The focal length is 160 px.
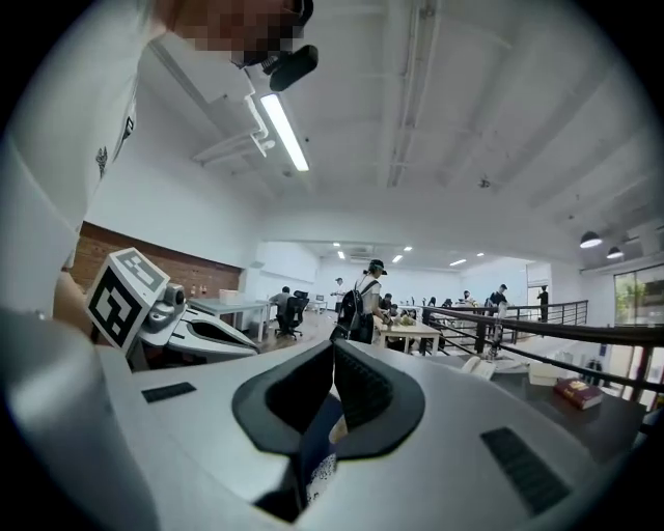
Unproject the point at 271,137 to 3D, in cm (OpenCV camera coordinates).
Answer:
(-93.3, -191.0, 190.8)

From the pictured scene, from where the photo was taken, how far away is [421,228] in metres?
2.854

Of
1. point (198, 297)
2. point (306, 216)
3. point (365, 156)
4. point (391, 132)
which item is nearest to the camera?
point (391, 132)

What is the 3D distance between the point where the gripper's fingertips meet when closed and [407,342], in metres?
3.351

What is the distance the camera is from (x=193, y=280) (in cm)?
204.7

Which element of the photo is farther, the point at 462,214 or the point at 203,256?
the point at 462,214

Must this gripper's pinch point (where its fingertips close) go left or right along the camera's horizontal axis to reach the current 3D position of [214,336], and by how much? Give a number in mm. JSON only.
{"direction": "left", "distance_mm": 154}

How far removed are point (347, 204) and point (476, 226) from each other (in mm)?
2909

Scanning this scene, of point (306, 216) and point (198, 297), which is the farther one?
point (306, 216)

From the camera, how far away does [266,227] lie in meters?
3.361

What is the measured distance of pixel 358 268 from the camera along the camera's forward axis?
5.134m

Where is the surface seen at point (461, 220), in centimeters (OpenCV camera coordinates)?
(273.8, -91.4, 273.2)

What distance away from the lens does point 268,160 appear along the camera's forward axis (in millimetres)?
2396

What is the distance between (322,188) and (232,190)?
73.07 inches

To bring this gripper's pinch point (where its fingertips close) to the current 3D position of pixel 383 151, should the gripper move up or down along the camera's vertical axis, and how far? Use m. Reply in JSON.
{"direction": "up", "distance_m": 1.840}

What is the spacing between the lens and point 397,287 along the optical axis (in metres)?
5.066

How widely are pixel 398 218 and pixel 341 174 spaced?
1.457 metres

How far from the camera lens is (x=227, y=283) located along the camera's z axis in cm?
283.1

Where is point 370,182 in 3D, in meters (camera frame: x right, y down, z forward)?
(0.816, -1.743, 3.090)

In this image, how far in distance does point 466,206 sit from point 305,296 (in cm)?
410.1

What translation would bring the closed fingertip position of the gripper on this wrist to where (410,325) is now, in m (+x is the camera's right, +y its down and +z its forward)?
(1.181, 0.889, 2.034)

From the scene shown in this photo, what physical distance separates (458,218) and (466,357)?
3019mm

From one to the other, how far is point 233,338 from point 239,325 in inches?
140.95

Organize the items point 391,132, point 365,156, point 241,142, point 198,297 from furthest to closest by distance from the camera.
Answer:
point 365,156
point 198,297
point 391,132
point 241,142

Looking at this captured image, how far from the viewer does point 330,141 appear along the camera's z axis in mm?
2169

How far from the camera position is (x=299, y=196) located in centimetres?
334.6
